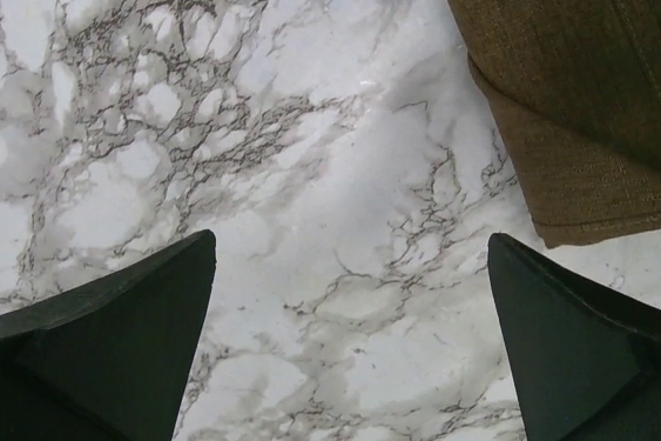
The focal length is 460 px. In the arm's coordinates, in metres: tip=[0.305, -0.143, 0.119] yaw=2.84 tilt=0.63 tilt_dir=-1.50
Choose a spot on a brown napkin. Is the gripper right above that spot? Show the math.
Brown napkin: at (598, 5)
Spot straight below the gripper: (408, 166)
Error right in the image ≈ 0.080 m
Error up in the image ≈ 0.077 m
Image right, in the arm's axes = (cos(yaw), sin(yaw)) = (cos(2.84), sin(2.84)) = (-0.955, 0.297)
Image up, in the arm's axes = (-sin(yaw), cos(yaw)) = (-0.297, -0.955)
Move = error right × image right + error up × image up = 0.080 × (-0.955, 0.297) + 0.077 × (-0.297, -0.955) = (-0.099, -0.050) m
Target = tip + move = (0.305, -0.143) + (-0.099, -0.050) = (0.206, -0.193) m
Distance to move = √((-0.099)² + (-0.050)²) = 0.111 m
Lined up (within 0.02 m)? 0.111 ≥ 0.02, so no
